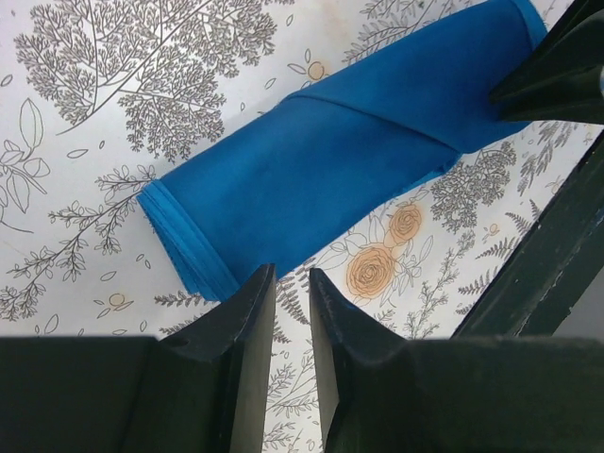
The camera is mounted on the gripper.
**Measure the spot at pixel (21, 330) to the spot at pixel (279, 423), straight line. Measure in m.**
0.173

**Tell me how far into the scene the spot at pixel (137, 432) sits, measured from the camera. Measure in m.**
0.029

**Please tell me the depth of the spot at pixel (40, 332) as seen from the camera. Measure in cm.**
18.4

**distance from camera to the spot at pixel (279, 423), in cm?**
26.3

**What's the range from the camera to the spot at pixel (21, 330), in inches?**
7.1

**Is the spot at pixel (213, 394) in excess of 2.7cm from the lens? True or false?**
true

